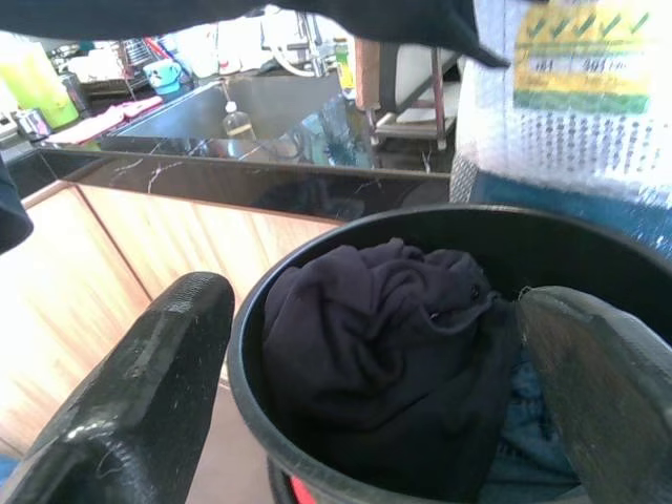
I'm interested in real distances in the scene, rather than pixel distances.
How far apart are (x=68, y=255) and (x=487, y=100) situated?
0.98 meters

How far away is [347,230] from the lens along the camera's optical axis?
1.287ft

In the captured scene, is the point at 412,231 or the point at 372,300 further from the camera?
the point at 412,231

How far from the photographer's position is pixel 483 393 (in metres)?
0.28

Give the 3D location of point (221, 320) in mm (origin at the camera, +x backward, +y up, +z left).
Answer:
(-92, -15, 25)

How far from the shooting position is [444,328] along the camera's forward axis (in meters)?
0.29

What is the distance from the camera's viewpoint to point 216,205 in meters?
0.82

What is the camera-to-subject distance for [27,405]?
3.150ft

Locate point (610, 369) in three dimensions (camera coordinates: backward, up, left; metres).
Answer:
(-0.068, -0.019, -0.045)

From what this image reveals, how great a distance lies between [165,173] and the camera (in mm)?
853

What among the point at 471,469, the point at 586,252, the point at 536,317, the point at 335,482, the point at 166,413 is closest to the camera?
the point at 166,413

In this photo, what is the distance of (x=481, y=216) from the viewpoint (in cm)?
37.7

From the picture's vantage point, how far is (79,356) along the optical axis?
39.74 inches

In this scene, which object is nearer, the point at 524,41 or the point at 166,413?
the point at 166,413

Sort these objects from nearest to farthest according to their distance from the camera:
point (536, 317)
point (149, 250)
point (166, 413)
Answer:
1. point (166, 413)
2. point (536, 317)
3. point (149, 250)

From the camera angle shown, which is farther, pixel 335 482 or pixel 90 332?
pixel 90 332

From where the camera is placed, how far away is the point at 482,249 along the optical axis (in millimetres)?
388

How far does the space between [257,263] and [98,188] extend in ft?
1.42

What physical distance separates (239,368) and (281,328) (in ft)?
0.13

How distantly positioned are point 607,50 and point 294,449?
0.29m

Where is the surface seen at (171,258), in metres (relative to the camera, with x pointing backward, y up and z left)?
(-0.965, -0.011, 0.379)

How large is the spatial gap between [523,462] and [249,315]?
0.21m

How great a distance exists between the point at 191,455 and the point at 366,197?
542 mm
